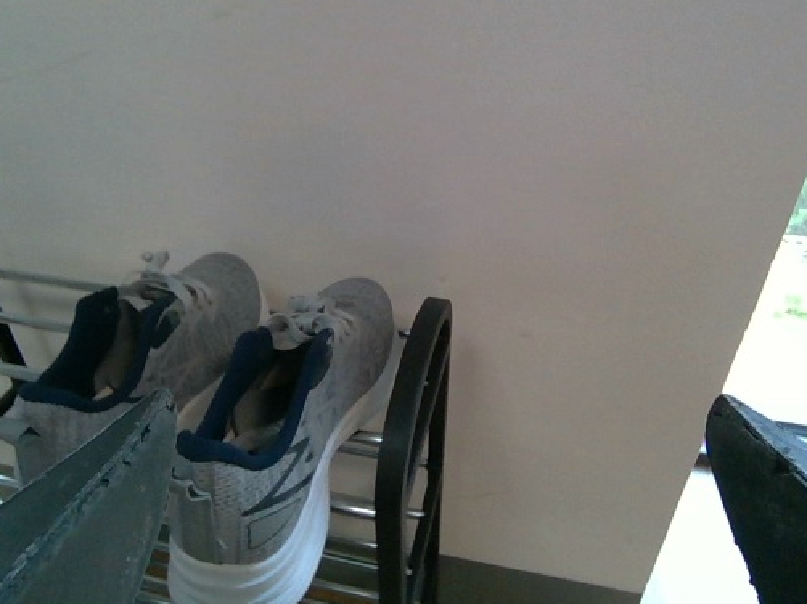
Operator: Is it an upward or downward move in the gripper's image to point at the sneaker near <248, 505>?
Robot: down
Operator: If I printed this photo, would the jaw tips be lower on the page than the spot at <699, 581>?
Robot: nope
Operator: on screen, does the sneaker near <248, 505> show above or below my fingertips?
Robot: below
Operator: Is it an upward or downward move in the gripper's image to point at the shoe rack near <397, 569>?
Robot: down
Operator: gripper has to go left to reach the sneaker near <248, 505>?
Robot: yep
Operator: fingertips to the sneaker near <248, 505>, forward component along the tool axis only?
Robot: 12.2 cm
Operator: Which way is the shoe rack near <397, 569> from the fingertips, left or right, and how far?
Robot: left: 0.3 cm
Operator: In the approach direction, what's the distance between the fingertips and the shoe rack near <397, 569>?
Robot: 18.8 cm
